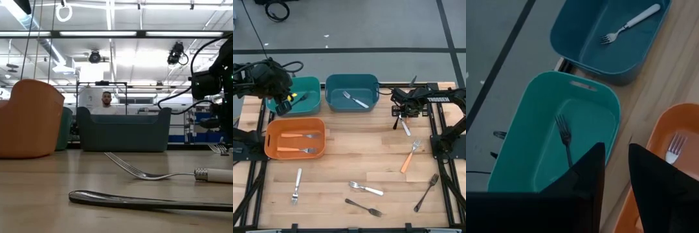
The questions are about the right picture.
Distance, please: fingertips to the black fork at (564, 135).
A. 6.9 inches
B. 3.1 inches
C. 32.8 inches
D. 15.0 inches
D
